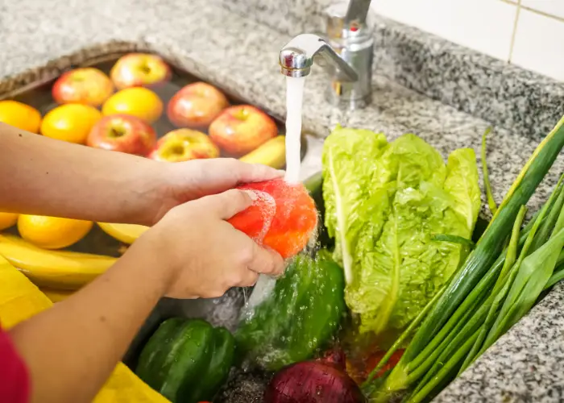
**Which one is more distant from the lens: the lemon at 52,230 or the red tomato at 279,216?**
The lemon is more distant.

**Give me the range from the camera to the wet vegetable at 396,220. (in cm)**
Maybe 90 cm.

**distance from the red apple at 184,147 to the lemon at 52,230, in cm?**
Best guess: 18 cm.

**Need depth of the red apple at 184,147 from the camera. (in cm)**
Roughly 109 cm.

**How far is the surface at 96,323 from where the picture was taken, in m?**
Close to 0.71 m.

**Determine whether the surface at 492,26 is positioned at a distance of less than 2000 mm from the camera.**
yes

